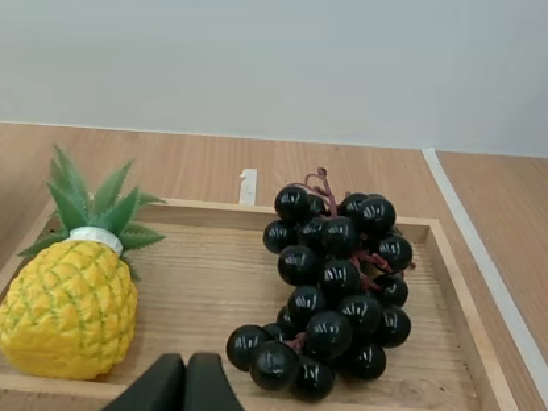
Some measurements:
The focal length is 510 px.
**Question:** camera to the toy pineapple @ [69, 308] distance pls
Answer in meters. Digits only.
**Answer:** 0.203

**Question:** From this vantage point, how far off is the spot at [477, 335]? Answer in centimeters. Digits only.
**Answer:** 26.2

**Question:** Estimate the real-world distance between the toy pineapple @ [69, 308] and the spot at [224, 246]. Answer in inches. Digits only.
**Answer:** 5.4

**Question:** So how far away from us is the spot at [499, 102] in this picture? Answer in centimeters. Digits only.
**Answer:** 46.2

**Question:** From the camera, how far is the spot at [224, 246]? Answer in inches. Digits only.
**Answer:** 13.0

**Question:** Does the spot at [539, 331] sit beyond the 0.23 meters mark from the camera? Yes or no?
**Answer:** Yes

